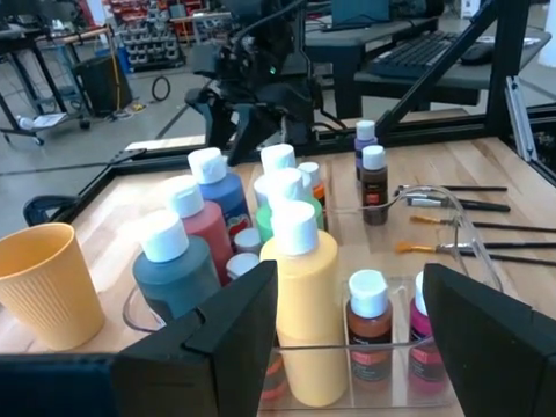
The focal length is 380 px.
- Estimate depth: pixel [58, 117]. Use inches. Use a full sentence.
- The camera is separated from pixel [58, 117] by 156.7 in.
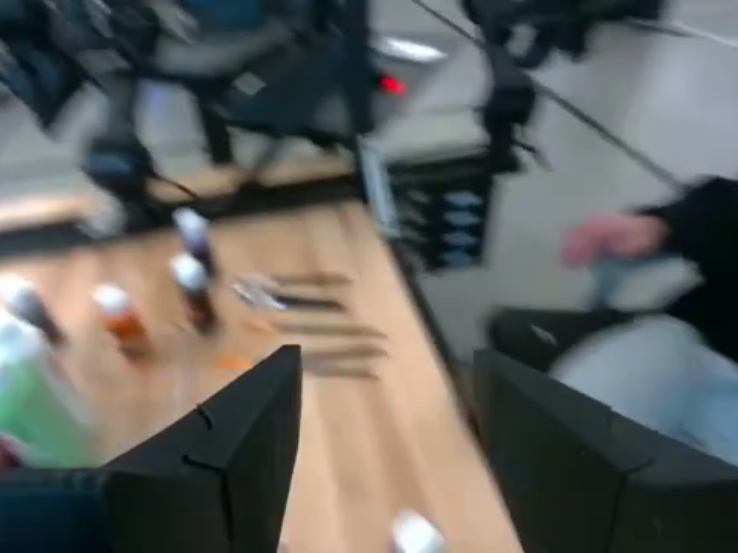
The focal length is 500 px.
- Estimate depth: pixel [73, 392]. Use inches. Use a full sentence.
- The camera is separated from pixel [73, 392] by 18.5 in.
